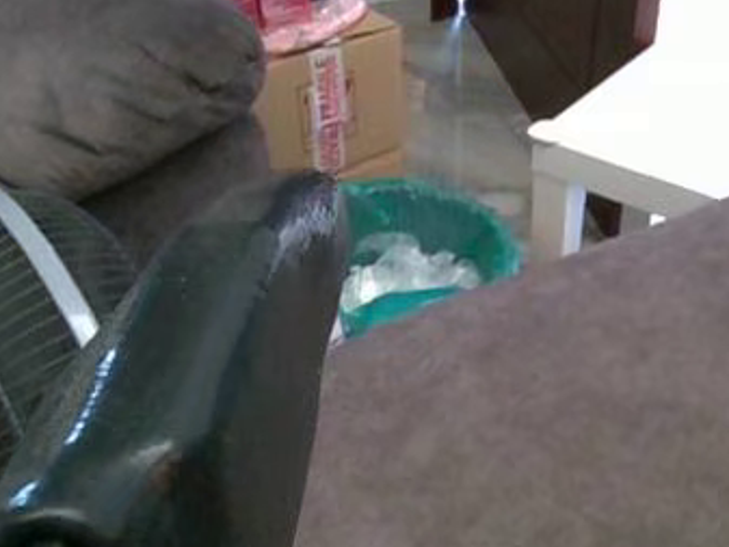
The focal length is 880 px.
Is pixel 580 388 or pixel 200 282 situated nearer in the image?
pixel 200 282

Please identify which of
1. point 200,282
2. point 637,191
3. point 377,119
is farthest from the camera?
point 377,119

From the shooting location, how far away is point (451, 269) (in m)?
0.991

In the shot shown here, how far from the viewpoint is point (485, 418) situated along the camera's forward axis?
13.65 inches

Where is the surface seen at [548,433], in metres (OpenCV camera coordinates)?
(0.072, 0.063, 0.341)

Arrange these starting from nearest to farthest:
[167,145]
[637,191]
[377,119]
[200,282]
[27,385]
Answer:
1. [200,282]
2. [27,385]
3. [167,145]
4. [637,191]
5. [377,119]

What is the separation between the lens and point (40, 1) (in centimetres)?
76.9

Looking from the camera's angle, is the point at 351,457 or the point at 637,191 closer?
the point at 351,457

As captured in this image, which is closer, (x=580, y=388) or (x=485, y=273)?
(x=580, y=388)

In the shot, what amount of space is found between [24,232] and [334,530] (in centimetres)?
27.8

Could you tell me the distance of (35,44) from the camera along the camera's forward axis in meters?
0.724

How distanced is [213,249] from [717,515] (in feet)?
1.009

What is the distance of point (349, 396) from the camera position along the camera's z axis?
36.5cm

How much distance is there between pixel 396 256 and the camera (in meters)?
1.017

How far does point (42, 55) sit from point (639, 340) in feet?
1.797

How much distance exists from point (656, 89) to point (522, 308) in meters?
0.712

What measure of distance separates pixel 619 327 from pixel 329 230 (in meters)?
0.319

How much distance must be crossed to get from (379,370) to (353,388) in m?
0.014

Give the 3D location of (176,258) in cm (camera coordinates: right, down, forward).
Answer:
(-1.5, -0.1, 7.3)

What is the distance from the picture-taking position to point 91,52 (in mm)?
701

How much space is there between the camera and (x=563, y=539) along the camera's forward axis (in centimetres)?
31.4

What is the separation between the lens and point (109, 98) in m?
0.689

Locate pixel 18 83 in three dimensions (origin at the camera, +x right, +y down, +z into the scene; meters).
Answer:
(-0.274, -0.152, 0.707)
